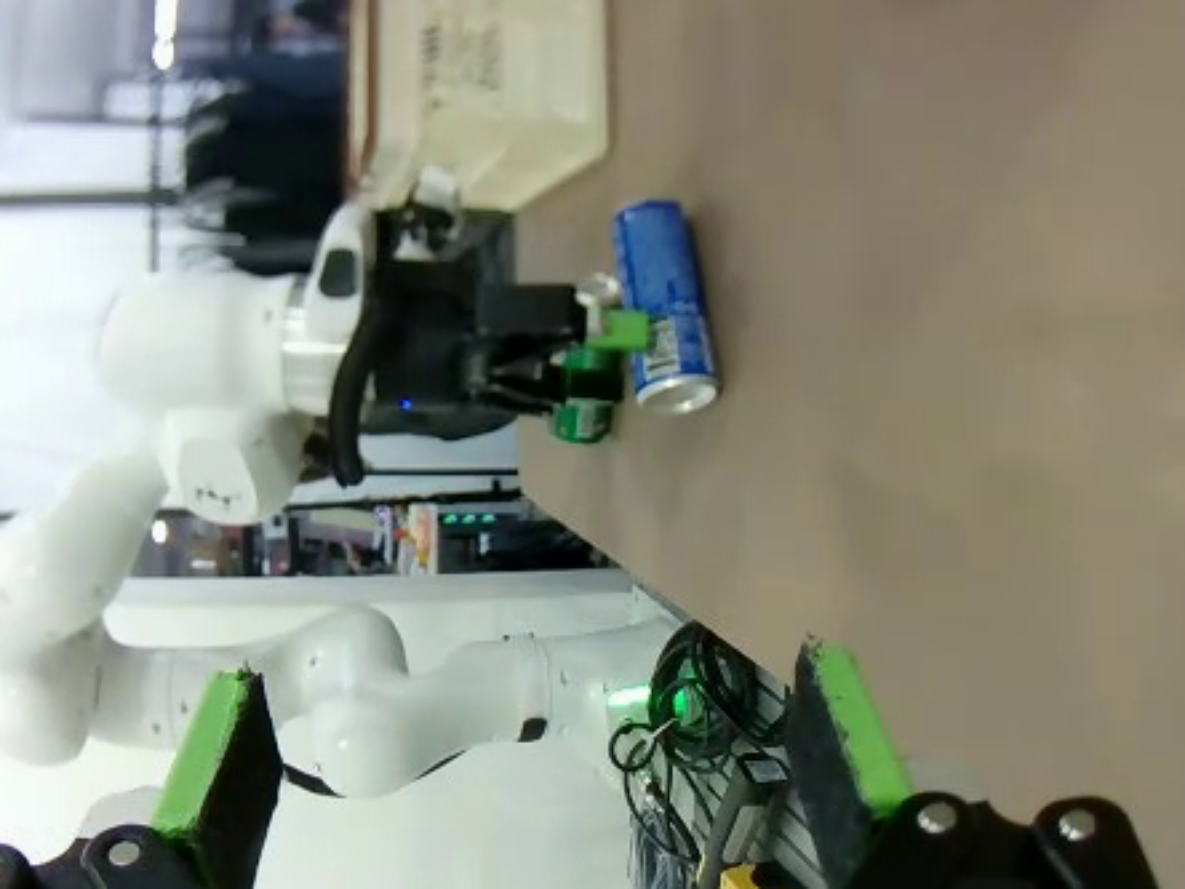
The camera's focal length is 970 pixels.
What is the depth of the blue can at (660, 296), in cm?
62.8
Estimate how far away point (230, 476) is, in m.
0.556
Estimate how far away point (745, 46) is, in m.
0.540
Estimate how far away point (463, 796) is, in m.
1.995
